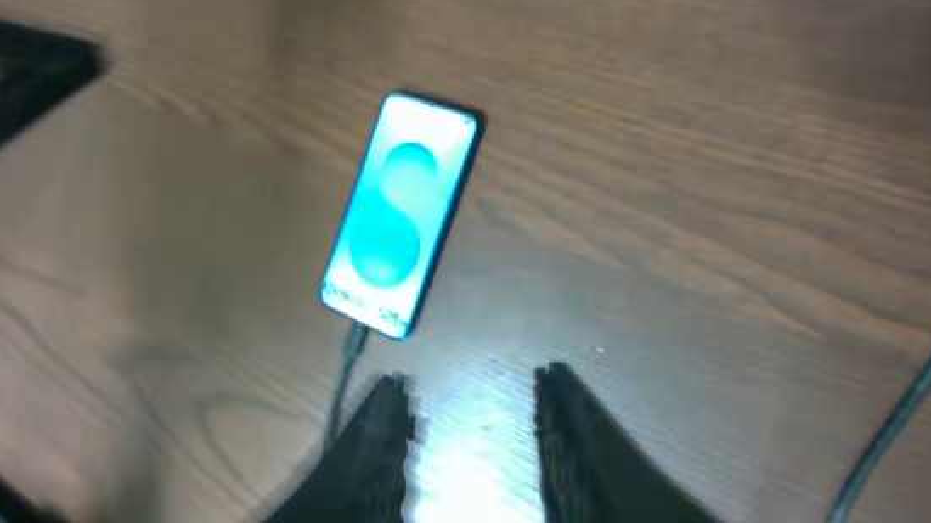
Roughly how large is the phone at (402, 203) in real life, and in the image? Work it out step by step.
True span ≈ 15.8 cm
Opposite edges: (363, 322), (437, 101)
Apparent span = √((437 - 363)² + (322 - 101)²) = 233 px
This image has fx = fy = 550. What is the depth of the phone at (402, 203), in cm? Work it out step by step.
Distance from the camera = focal length · true span / apparent span = 550 · 15.8 / 233 = 37.3 cm
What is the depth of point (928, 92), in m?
0.280
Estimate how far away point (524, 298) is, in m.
0.347
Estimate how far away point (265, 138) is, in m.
0.427
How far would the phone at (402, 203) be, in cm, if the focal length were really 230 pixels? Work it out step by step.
Distance from the camera = focal length · true span / apparent span = 230 · 15.8 / 233 = 15.6 cm
